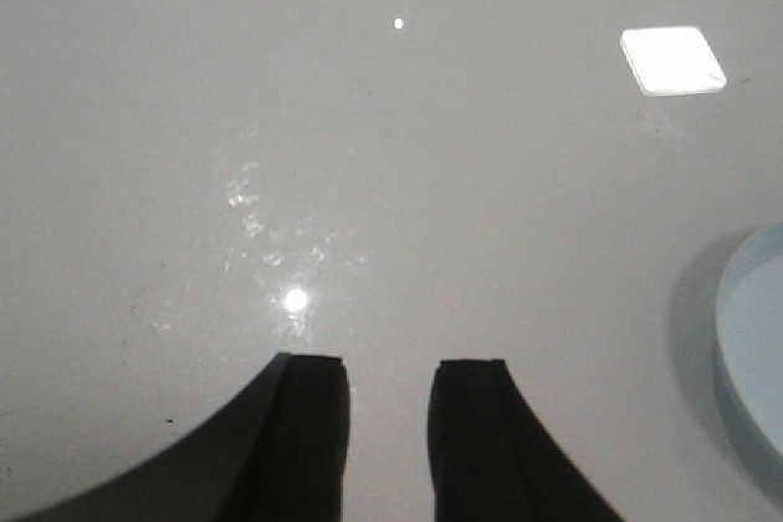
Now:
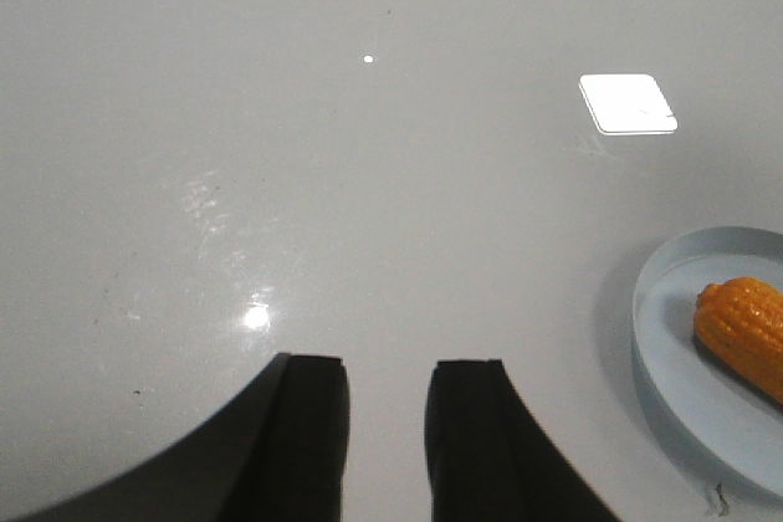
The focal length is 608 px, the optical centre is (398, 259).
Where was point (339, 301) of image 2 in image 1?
[381, 309]
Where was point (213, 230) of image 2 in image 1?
[243, 233]
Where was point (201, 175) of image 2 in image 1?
[231, 172]
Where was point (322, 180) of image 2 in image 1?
[359, 173]
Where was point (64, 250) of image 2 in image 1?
[88, 259]
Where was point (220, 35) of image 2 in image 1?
[247, 15]
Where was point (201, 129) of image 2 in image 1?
[230, 121]
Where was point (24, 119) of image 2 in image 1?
[45, 117]
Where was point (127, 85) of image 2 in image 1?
[151, 74]
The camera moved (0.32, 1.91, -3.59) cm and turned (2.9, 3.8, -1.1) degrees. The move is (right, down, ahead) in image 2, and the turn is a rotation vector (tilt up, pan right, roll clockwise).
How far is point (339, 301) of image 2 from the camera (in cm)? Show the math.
Same point in image 1: (381, 309)
Lens distortion: small
With the camera's turn undone = (381, 309) rotated by (-2.9, -3.8, 1.1) degrees = (339, 340)
Parallax in y = 340 - 301 = 39 px
Pixels from centre = 340 - 259 = 81 px
Depth = (focal length * move down - pixels from centre * move ahead) / parallax = (608 * 1.91 - 81 * (-3.59)) / 39 = (1161.28 - (-290.79)) / 39 = 1452.07 / 39 = 37.2 cm
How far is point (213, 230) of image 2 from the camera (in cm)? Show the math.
Same point in image 1: (243, 233)
Lens distortion: small
With the camera's turn undone = (243, 233) rotated by (-2.9, -3.8, 1.1) degrees = (200, 260)
Parallax in y = 260 - 230 = 30 px
Pixels from centre = 260 - 259 = 1 px
Depth = (focal length * move down - pixels from centre * move ahead) / parallax = (608 * 1.91 - 1 * (-3.59)) / 30 = (1161.28 - (-3.59)) / 30 = 1164.87 / 30 = 38.8 cm
